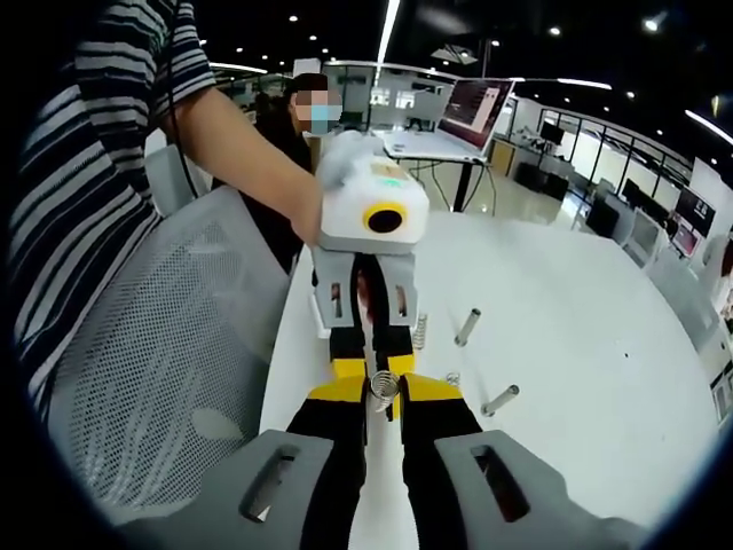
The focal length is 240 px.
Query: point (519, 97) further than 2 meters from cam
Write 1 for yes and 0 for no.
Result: 1
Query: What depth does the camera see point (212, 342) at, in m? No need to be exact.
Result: 0.2
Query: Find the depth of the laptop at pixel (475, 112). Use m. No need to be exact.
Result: 0.5
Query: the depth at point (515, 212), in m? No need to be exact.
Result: 2.9
